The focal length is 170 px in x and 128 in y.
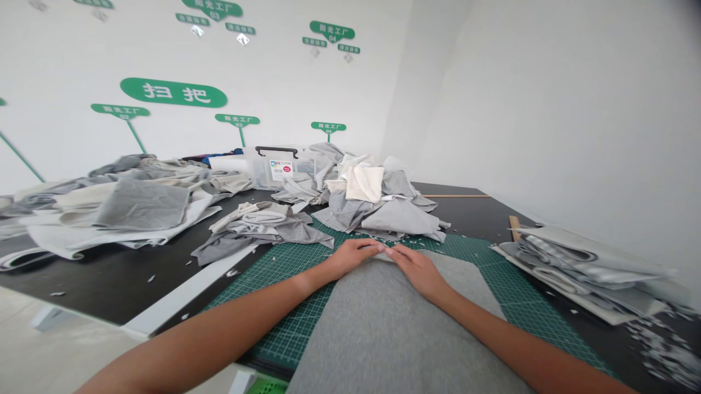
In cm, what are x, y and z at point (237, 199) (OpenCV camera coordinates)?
(-51.7, 2.3, 79.4)

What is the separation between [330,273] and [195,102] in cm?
192.3

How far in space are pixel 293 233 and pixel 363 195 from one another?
0.825 feet

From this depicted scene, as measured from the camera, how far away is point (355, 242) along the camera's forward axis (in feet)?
1.290

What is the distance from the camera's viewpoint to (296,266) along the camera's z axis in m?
0.388

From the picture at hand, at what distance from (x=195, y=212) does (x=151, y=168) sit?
625 mm

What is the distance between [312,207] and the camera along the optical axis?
738 millimetres

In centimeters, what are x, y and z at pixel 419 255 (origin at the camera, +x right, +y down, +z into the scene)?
(15.1, 16.3, 34.7)

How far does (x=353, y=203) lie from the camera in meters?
0.501

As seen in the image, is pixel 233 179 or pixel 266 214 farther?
pixel 233 179

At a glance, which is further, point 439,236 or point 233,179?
point 233,179

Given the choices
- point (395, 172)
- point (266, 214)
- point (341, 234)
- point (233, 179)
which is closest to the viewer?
point (266, 214)

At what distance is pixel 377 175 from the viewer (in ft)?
1.880

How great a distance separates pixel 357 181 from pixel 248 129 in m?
1.490

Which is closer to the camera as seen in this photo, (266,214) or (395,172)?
(266,214)

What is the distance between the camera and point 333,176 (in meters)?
0.718

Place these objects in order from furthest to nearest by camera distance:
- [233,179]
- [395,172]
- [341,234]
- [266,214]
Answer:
[233,179] > [395,172] > [341,234] > [266,214]

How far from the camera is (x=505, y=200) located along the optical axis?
1027 mm

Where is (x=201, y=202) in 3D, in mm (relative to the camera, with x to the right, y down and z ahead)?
(-533, 32, 615)

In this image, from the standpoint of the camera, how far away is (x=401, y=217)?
499 millimetres

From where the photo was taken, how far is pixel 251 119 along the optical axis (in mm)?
1456

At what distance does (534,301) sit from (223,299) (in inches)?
24.02

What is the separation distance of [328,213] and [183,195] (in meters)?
0.502
